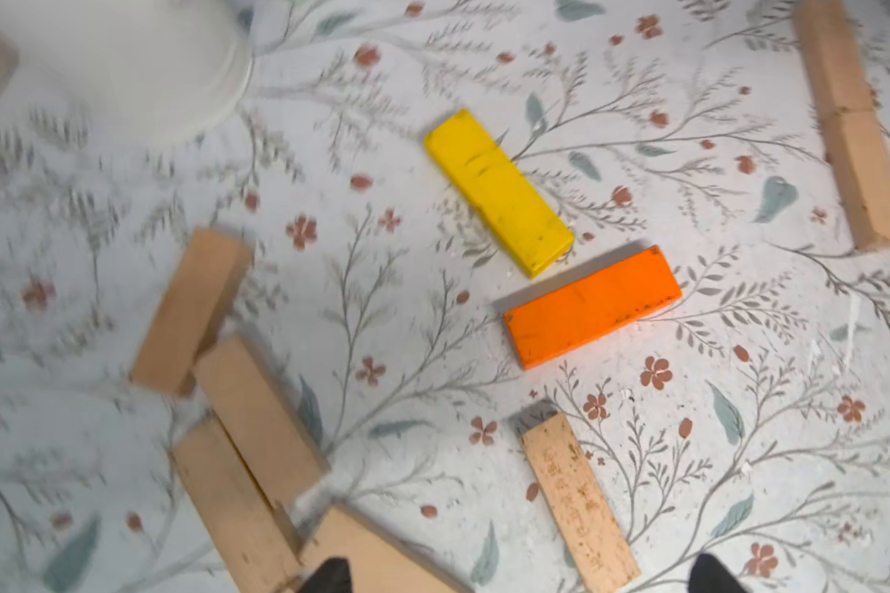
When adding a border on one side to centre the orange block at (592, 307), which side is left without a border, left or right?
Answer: Left
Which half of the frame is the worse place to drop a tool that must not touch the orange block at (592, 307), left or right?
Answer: Right
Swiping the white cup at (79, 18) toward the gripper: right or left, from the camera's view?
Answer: Right
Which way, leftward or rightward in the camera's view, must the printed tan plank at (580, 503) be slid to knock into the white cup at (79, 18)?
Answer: Leftward
